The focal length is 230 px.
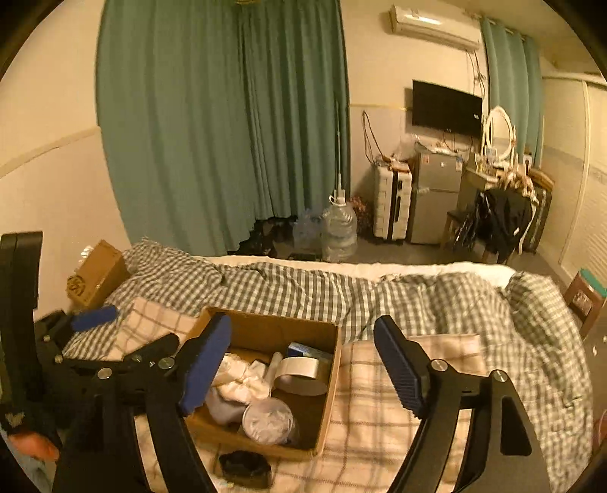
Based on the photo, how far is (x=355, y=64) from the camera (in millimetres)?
1508

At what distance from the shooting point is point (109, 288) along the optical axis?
1.580 feet

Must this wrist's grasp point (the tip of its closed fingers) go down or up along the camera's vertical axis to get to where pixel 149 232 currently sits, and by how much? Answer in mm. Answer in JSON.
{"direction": "up", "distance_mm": 142}

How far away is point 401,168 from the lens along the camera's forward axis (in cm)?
158.1

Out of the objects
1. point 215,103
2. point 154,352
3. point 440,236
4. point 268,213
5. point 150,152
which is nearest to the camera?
point 154,352

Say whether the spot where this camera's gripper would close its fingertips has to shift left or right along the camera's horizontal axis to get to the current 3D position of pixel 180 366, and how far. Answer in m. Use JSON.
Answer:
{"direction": "left", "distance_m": 0.048}

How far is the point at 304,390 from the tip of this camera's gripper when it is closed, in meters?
0.238

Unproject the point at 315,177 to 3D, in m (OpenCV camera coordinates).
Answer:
(0.115, -0.736, 2.146)

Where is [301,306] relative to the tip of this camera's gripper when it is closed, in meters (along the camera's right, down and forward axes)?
(-0.004, 0.069, 0.342)

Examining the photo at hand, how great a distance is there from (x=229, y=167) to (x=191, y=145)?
51.4 cm

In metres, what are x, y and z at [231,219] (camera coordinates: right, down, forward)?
(-0.563, -0.276, 1.779)

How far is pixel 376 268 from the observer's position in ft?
2.134

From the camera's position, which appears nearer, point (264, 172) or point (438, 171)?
point (438, 171)

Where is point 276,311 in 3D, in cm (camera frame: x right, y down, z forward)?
(-5.4, 11.5, 46.5)

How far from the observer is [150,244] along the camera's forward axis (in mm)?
692

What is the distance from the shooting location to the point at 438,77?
1359 mm

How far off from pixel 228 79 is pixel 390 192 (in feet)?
5.207

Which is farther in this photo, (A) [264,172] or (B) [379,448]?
(A) [264,172]

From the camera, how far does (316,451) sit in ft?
0.567

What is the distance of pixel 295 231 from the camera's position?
193.3 cm

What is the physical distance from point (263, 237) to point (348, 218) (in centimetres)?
80.8

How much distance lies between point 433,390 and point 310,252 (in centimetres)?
183.8

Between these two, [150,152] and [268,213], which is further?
[268,213]

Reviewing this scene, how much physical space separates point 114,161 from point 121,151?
5.9 cm

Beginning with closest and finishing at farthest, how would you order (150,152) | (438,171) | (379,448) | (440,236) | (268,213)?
(379,448)
(150,152)
(438,171)
(440,236)
(268,213)

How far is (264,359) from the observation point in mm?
375

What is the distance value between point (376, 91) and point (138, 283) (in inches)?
84.47
